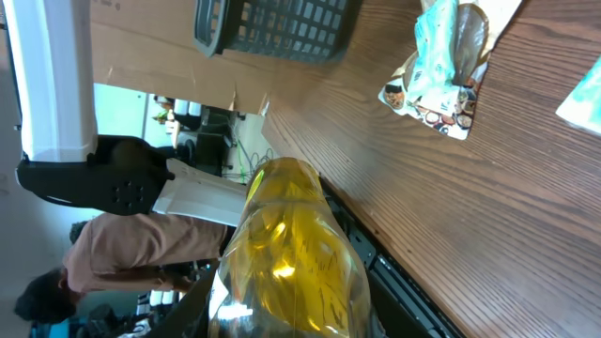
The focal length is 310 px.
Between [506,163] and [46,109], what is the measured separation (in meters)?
0.490

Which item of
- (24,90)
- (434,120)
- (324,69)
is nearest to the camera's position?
(24,90)

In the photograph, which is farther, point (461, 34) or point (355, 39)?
point (355, 39)

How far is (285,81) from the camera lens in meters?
0.894

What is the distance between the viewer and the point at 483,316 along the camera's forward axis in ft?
1.186

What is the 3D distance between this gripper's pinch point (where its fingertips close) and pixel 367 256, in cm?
43.9

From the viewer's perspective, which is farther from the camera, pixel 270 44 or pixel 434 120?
pixel 270 44

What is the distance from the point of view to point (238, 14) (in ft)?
1.786

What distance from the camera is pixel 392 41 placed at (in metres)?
0.531

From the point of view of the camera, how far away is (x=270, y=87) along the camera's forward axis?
99.4 centimetres

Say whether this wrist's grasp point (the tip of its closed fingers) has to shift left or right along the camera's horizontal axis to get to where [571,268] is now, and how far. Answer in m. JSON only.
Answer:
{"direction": "right", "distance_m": 0.268}

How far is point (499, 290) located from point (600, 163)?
0.550 feet

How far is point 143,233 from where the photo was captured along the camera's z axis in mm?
1426

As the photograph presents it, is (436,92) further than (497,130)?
Yes

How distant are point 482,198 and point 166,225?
1.397 meters

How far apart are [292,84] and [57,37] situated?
0.628m

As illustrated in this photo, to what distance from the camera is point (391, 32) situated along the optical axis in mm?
535

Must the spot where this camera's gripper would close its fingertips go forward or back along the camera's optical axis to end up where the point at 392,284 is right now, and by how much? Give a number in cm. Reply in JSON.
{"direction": "back", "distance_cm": 1.8}

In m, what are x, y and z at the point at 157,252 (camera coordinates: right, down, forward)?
(-0.671, 0.403, 1.448)

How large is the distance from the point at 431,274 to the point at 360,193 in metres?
0.190

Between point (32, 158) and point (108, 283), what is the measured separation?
1.382 meters

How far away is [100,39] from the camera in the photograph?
931 millimetres

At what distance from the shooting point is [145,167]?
1.126ft

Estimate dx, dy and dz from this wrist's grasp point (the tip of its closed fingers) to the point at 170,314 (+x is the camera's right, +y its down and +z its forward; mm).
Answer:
(-27, -4, -31)

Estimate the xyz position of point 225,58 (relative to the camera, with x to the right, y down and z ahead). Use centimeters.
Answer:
(-24.6, -37.4, 104.1)

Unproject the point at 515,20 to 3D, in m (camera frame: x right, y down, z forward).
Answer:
(0.259, -0.176, 0.360)

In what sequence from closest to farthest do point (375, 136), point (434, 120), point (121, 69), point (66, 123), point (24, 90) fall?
point (24, 90), point (66, 123), point (434, 120), point (375, 136), point (121, 69)
